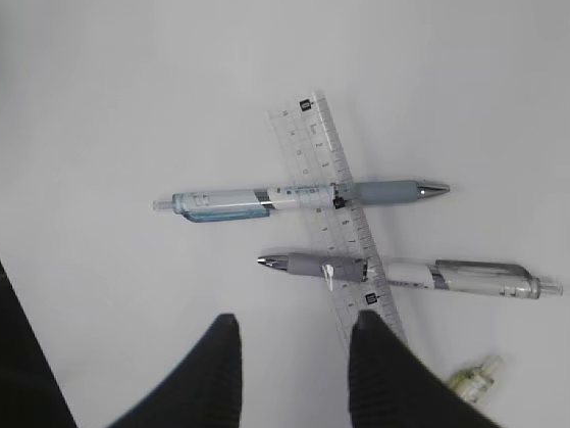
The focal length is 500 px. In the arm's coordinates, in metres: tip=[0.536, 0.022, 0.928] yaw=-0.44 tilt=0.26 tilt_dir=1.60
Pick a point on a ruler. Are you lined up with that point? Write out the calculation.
Ruler: pixel (341, 236)
Going straight down, the gripper lands at: (318, 219)
Error right in the image ≈ 0.011 m
Error up in the image ≈ -0.008 m
Image right, in the arm's axes = (cos(yaw), sin(yaw)) = (cos(-0.44), sin(-0.44)) = (0.905, -0.426)
Image up, in the arm's axes = (-sin(yaw), cos(yaw)) = (0.426, 0.905)
Move = error right · image right + error up · image up = 0.011 · (0.905, -0.426) + (-0.008) · (0.426, 0.905) = (0.007, -0.012) m
Goal = tip + move = (0.536, 0.022) + (0.007, -0.012) = (0.543, 0.010) m
Length of the move = √(0.007² + (-0.012)²) = 0.014 m
Lined up (within 0.02 m)? 0.014 < 0.02, so yes
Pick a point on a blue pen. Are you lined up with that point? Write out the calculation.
Blue pen: pixel (224, 203)
Going straight down, the gripper lands at: (318, 219)
Error right in the image ≈ -0.048 m
Error up in the image ≈ 0.008 m
Image right, in the arm's axes = (cos(yaw), sin(yaw)) = (cos(-0.44), sin(-0.44)) = (0.905, -0.426)
Image up, in the arm's axes = (-sin(yaw), cos(yaw)) = (0.426, 0.905)
Move = error right · image right + error up · image up = -0.048 · (0.905, -0.426) + 0.008 · (0.426, 0.905) = (-0.040, 0.028) m
Goal = tip + move = (0.536, 0.022) + (-0.040, 0.028) = (0.496, 0.050) m
Length of the move = √((-0.040)² + 0.028²) = 0.049 m
Lined up (within 0.02 m)? 0.049 ≥ 0.02, so no
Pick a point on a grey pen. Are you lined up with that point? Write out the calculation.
Grey pen: pixel (417, 274)
Going straight down, the gripper lands at: (318, 219)
Error right in the image ≈ 0.050 m
Error up in the image ≈ -0.027 m
Image right, in the arm's axes = (cos(yaw), sin(yaw)) = (cos(-0.44), sin(-0.44)) = (0.905, -0.426)
Image up, in the arm's axes = (-sin(yaw), cos(yaw)) = (0.426, 0.905)
Move = error right · image right + error up · image up = 0.050 · (0.905, -0.426) + (-0.027) · (0.426, 0.905) = (0.034, -0.046) m
Goal = tip + move = (0.536, 0.022) + (0.034, -0.046) = (0.570, -0.024) m
Length of the move = √(0.034² + (-0.046)²) = 0.057 m
Lined up (within 0.02 m)? 0.057 ≥ 0.02, so no
